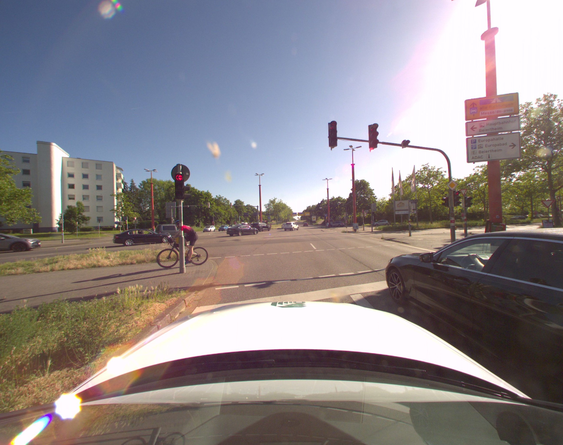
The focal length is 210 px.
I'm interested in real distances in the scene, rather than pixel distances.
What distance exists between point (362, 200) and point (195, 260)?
6020 centimetres

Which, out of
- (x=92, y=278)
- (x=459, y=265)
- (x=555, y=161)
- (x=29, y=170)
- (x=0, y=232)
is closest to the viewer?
(x=459, y=265)

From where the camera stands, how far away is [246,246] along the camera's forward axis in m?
14.1

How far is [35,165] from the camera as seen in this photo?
4970 cm

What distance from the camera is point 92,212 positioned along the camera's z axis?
5469 cm

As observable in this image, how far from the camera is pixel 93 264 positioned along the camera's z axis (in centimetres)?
857

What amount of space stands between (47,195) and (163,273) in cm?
6500

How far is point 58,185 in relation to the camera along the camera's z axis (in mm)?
50118

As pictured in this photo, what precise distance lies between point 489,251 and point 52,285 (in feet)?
31.4

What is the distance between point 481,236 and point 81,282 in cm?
906

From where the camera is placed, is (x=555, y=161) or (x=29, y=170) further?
(x=29, y=170)

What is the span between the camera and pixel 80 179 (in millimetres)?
53601

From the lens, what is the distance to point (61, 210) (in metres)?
50.9

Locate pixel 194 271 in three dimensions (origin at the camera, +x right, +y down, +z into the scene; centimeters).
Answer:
(-302, 164, 702)

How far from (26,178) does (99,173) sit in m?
13.2

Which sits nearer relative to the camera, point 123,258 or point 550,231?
point 550,231

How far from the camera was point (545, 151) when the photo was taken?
20.9m

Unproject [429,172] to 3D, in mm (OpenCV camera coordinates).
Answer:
(24138, -8038, 35412)

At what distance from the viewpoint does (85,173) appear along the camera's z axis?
5415 centimetres

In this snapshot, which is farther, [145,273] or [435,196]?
[435,196]

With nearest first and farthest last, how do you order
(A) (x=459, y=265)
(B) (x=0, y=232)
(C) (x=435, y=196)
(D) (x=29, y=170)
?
(A) (x=459, y=265), (C) (x=435, y=196), (B) (x=0, y=232), (D) (x=29, y=170)

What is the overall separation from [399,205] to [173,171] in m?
35.3

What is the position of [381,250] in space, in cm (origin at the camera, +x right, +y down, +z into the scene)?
(511, 155, 1124)
